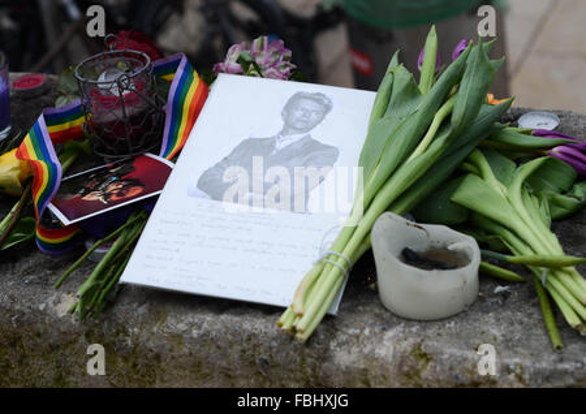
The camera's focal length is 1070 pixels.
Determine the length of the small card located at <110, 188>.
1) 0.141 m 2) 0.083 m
1

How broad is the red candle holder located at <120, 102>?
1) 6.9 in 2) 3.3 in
2

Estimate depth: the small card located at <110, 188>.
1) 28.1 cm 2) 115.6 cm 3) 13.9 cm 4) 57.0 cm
2

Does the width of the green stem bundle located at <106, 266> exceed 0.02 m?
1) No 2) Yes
2

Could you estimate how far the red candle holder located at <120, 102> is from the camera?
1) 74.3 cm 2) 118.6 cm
2

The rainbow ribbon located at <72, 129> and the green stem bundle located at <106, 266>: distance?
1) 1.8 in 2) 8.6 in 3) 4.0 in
2

